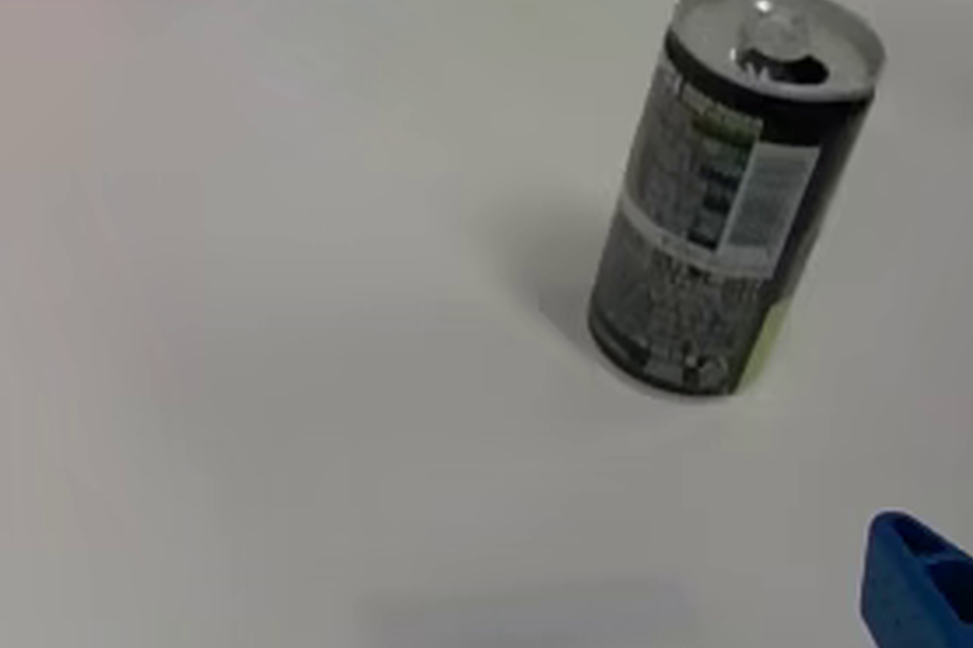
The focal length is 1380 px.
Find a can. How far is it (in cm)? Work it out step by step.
Location: (747, 120)
Opposite edges: (632, 159), (823, 216)
Apparent size = sqrt((823 - 632)**2 + (216 - 159)**2) = 199 px
True size ~ 4.9 cm
Distance from the camera = focal length * true size / apparent size = 1380 * 4.9 / 199 = 34.0 cm
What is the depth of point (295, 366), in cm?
37.4
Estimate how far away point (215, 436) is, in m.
0.35
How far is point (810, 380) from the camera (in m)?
0.39
